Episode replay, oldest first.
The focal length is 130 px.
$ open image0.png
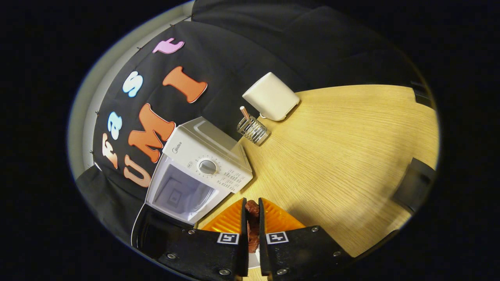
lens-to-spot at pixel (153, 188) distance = 29.5 centimetres.
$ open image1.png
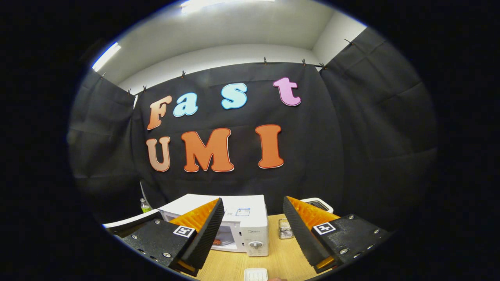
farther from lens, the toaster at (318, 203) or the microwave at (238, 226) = The toaster.
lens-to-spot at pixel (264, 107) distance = 80.8 centimetres.
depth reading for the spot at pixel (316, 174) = 73.7 centimetres.
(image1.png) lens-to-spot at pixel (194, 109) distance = 82.7 centimetres.
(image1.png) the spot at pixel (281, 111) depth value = 81.2 centimetres.
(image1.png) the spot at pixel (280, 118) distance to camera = 80.2 centimetres.
